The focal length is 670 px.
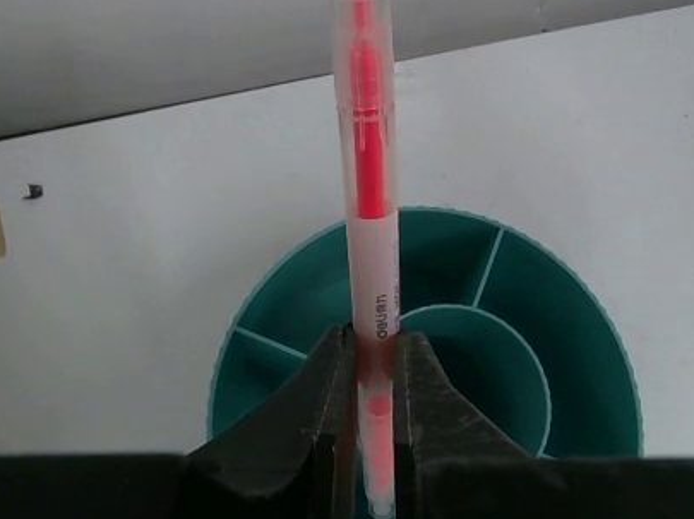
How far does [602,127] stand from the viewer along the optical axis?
1.219 feet

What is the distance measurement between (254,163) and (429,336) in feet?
0.531

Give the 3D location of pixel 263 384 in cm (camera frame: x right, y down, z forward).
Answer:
(-2.8, 4.3, 23.4)

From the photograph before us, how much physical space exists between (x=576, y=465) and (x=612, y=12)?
0.460 m

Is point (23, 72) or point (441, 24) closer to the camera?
point (23, 72)

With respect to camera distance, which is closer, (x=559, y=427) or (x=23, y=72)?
(x=559, y=427)

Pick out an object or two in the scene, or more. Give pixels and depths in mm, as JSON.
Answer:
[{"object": "red core", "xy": [365, 170], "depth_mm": 116}, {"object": "round teal divided cup", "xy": [592, 324], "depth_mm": 233}]

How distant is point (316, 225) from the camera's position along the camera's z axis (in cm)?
34.3

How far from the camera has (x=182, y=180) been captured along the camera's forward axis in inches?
13.53

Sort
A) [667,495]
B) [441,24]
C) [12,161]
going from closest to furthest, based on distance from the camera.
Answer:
[667,495] → [12,161] → [441,24]

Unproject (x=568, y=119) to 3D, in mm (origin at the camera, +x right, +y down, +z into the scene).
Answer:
(126, -80, 371)

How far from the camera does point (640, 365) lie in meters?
0.330

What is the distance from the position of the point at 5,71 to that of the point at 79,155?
6.2cm

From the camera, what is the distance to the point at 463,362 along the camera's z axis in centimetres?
23.7

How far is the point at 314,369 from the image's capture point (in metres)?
0.105

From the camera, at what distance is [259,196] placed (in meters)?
0.344

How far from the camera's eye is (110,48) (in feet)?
1.183

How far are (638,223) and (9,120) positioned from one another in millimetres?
356
